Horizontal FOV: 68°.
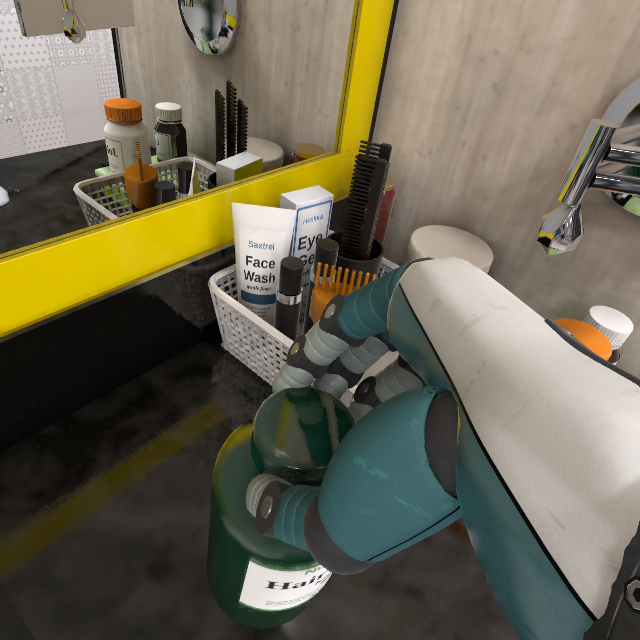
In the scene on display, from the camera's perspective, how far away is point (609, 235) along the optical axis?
47.2 centimetres

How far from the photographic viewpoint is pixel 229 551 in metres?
0.201

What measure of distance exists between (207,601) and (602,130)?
1.275 ft

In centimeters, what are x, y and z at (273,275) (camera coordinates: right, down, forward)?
(-4.7, -4.5, 47.2)

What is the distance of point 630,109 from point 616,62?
0.045m

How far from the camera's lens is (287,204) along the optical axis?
469 millimetres

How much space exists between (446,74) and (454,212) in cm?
15.1

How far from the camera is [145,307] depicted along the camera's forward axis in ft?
1.465

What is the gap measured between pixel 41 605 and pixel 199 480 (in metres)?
0.134

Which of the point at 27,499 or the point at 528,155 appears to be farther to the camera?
the point at 528,155

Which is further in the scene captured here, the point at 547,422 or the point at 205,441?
the point at 205,441

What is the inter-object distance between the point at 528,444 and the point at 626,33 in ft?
1.553

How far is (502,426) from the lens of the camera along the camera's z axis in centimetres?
8.1

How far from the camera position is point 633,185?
0.870 feet

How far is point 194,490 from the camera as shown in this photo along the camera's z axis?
1.313ft

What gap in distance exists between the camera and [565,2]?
1.367 feet

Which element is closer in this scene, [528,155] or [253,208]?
[253,208]

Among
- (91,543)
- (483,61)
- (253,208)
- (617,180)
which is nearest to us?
(617,180)

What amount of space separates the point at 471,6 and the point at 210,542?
1.714 feet

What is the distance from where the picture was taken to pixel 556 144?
469 mm

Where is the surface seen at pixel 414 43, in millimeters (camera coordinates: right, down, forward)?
(104, -304, 518)

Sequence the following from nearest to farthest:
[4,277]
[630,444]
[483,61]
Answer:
[630,444] → [4,277] → [483,61]

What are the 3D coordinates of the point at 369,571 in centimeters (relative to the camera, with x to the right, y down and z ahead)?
(3.9, 19.6, 36.7)
